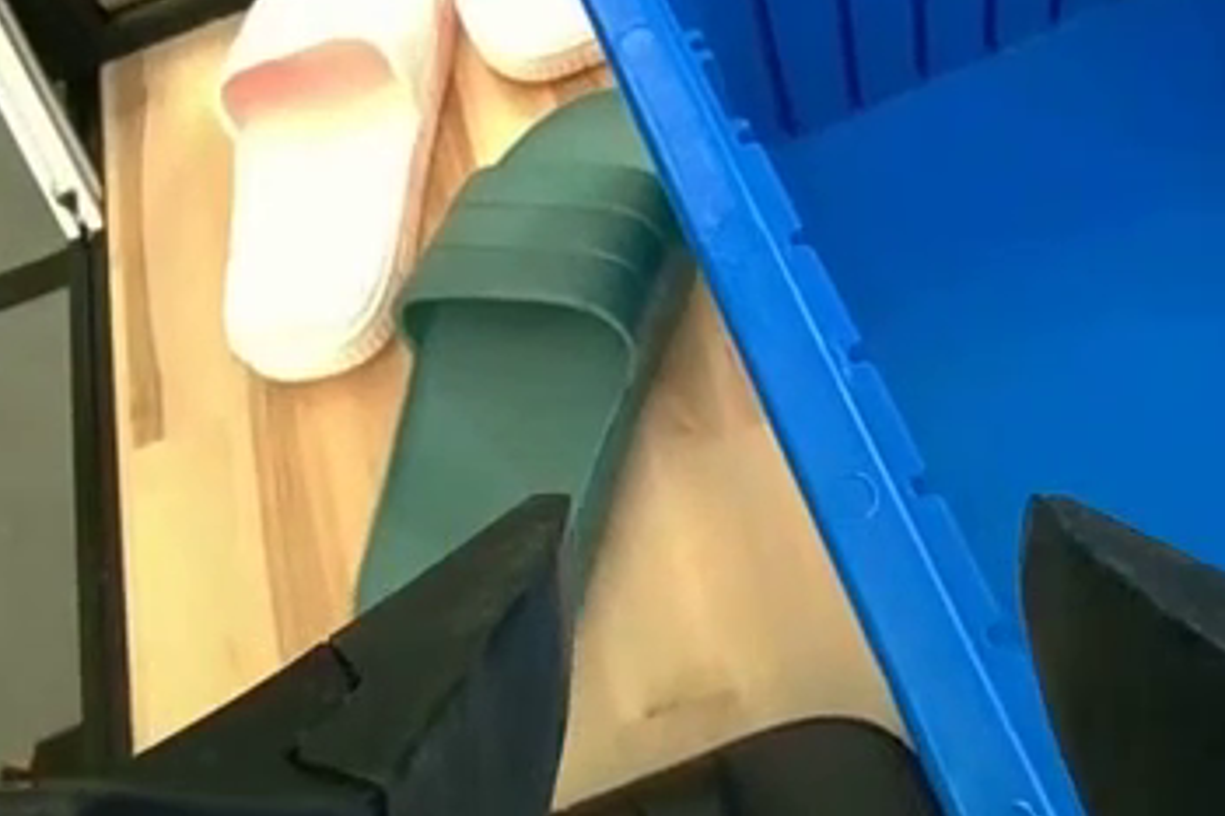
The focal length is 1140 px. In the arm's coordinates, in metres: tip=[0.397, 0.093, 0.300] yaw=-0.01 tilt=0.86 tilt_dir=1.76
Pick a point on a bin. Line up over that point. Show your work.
Bin: at (1163, 253)
Where the gripper would land: (912, 722)
Error right in the picture ≈ 0.098 m
Error up in the picture ≈ 0.203 m
Picture right, in the arm's axes = (cos(yaw), sin(yaw)) = (cos(-0.01), sin(-0.01)) = (1.000, -0.010)
Picture up, in the arm's axes = (-sin(yaw), cos(yaw)) = (0.010, 1.000)
Move = error right × picture right + error up × picture up = 0.098 × (1.000, -0.010) + 0.203 × (0.010, 1.000) = (0.100, 0.202) m
Goal = tip + move = (0.397, 0.093) + (0.100, 0.202) = (0.497, 0.295) m
Distance to move = √(0.100² + 0.202²) = 0.225 m
Lined up before moving (within 0.02 m)? 0.225 ≥ 0.02, so no
